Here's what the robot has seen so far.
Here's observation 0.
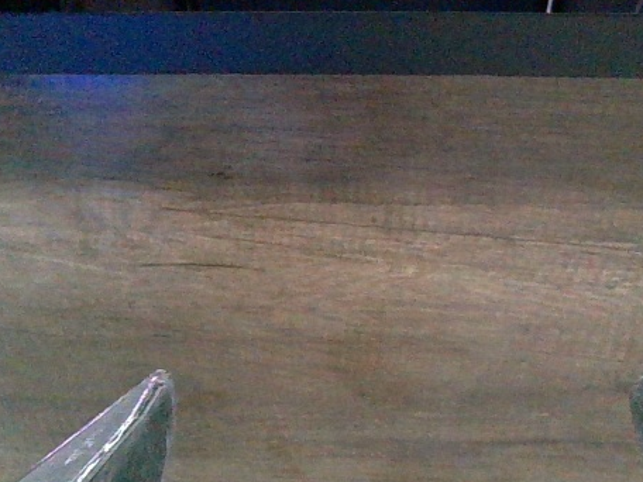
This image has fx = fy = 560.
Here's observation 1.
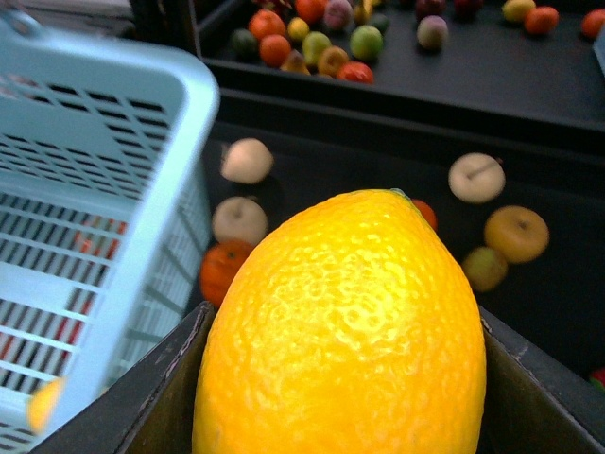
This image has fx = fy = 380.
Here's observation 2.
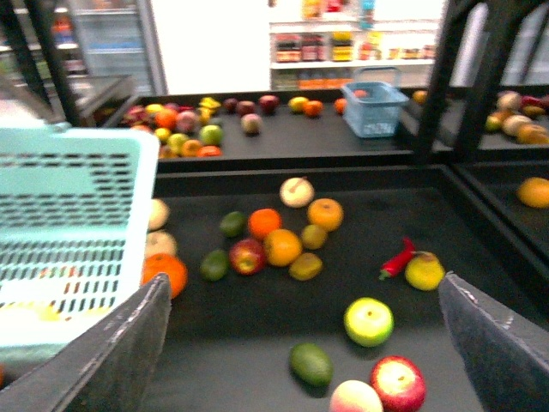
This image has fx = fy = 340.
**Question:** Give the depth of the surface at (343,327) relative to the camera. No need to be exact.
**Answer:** It's 65cm away.

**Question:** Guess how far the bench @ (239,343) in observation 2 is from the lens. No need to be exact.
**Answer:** About 62cm from the camera.

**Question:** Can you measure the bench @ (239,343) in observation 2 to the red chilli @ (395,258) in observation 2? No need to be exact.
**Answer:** Straight line: 39cm.

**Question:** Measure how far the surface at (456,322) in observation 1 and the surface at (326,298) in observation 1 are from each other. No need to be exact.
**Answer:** 3cm or so.

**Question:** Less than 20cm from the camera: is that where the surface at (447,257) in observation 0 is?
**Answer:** nope

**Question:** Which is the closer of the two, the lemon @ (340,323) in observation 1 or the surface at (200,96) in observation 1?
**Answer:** That's the lemon @ (340,323) in observation 1.

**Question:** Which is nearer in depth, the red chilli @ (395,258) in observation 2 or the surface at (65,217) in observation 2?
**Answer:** That would be the surface at (65,217) in observation 2.

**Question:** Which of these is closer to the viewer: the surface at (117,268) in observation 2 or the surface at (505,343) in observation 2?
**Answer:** It's the surface at (505,343) in observation 2.

